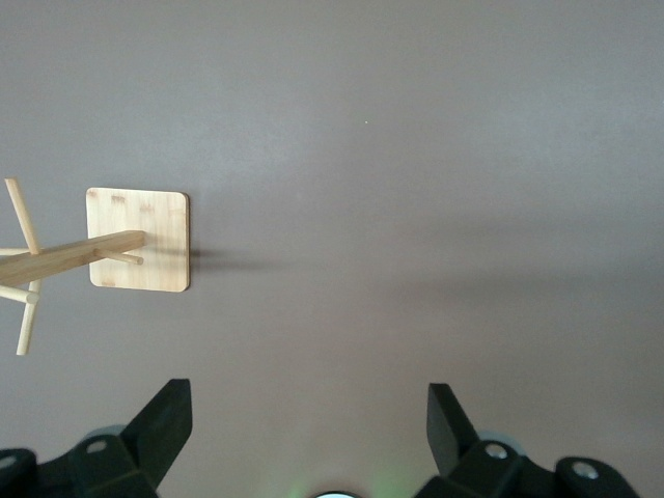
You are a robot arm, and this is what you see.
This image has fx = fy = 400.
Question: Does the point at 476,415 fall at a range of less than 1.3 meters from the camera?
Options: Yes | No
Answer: Yes

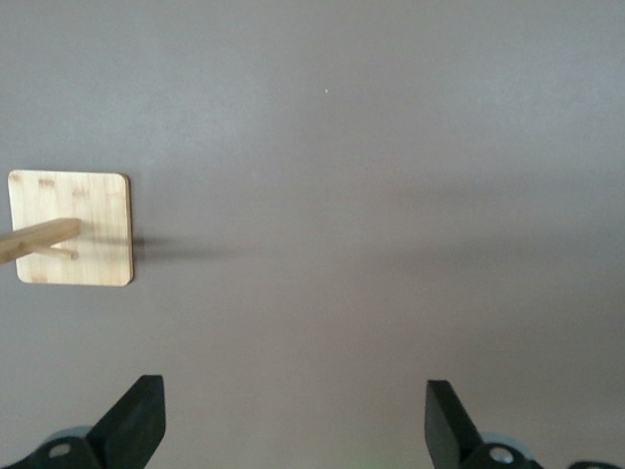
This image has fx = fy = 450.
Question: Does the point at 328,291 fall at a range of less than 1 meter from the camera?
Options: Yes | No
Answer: Yes

